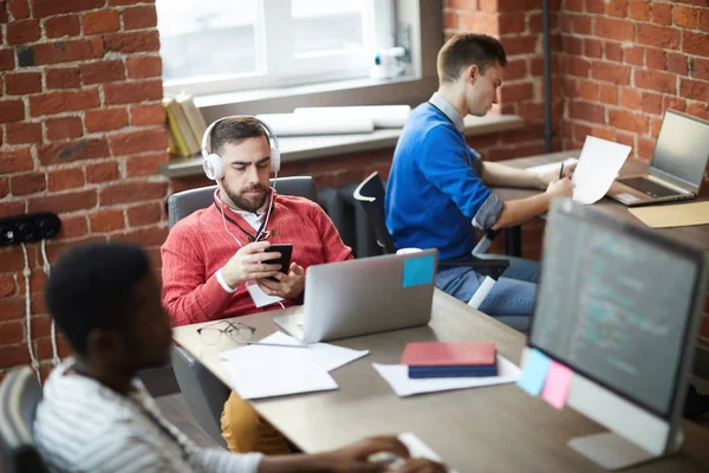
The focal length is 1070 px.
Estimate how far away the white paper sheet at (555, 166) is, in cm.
395.7
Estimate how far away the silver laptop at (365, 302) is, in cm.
251.2
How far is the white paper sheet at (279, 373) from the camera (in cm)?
238.3
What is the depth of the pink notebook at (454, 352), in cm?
237.9
